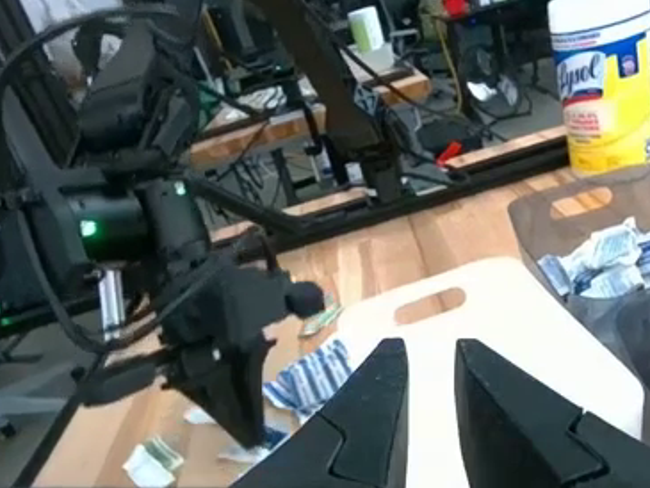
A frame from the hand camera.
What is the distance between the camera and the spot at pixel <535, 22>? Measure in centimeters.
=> approximately 424.8 centimeters
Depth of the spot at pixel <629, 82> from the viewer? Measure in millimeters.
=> approximately 610 millimeters
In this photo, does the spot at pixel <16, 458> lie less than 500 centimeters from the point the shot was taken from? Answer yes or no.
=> yes
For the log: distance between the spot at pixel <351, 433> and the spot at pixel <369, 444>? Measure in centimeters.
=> approximately 0.3 centimeters
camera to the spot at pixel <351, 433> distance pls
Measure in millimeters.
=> approximately 68 millimeters
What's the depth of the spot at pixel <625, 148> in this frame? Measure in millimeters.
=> approximately 639 millimeters
